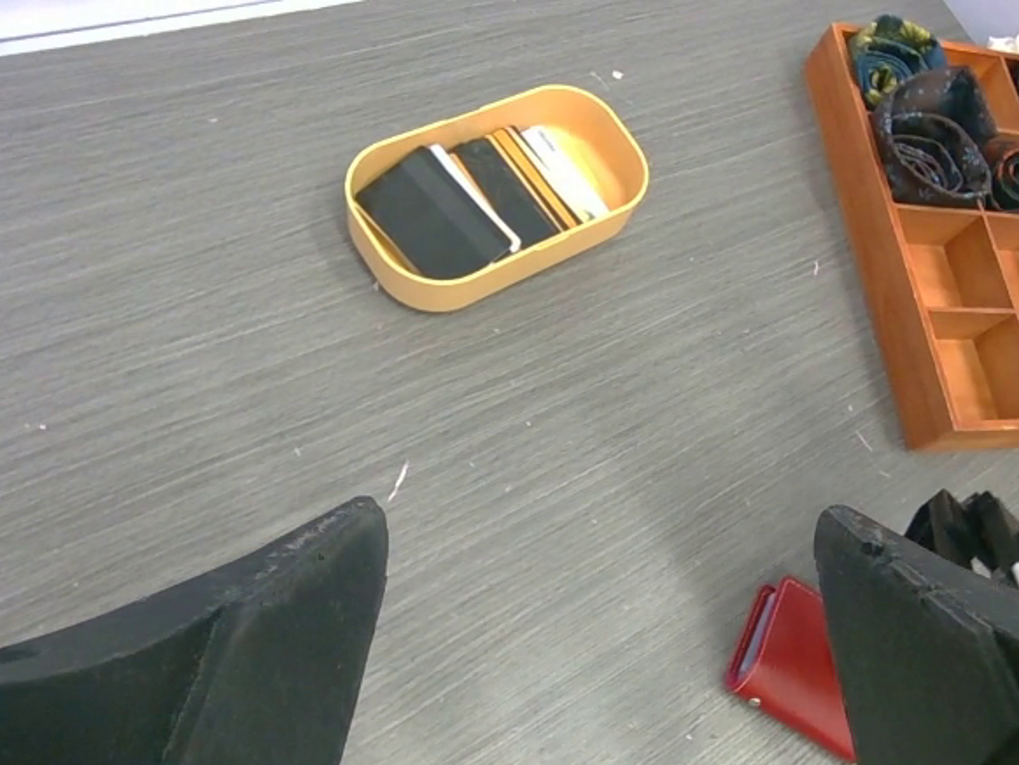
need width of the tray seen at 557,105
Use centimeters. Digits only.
11.1
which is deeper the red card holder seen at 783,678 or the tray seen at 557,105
tray
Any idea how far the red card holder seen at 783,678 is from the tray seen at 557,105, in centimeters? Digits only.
38.9
